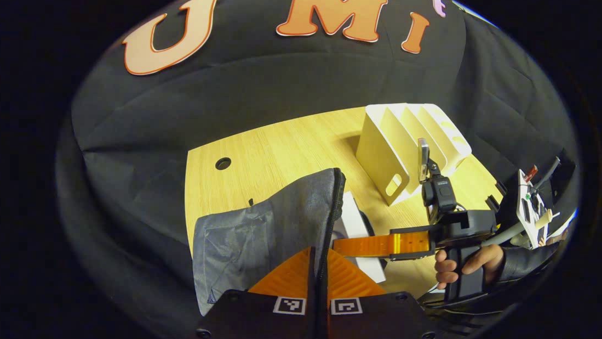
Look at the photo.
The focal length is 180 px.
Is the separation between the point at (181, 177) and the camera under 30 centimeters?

No.

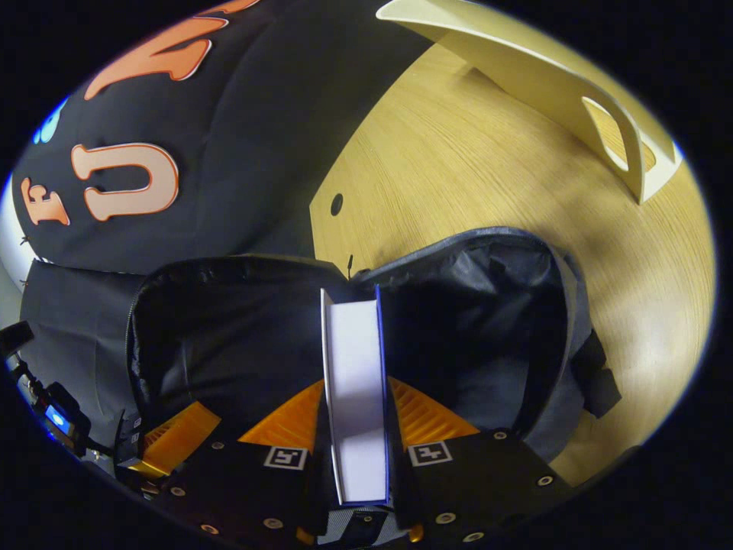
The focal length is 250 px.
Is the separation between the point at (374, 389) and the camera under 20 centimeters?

Yes.

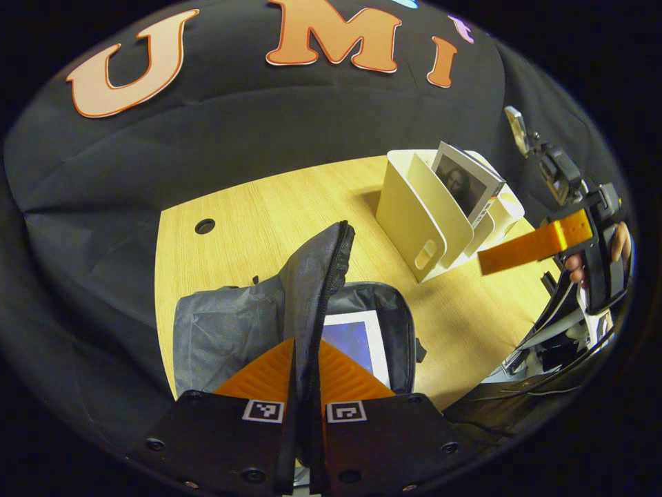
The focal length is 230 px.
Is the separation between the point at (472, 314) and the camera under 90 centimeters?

Yes.

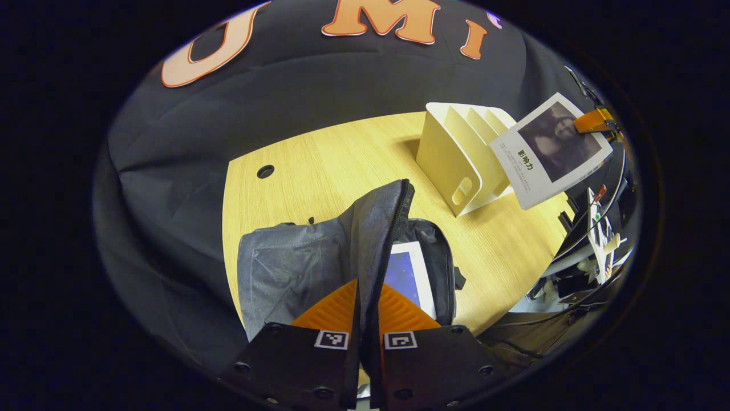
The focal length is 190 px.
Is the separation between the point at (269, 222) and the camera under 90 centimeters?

Yes.

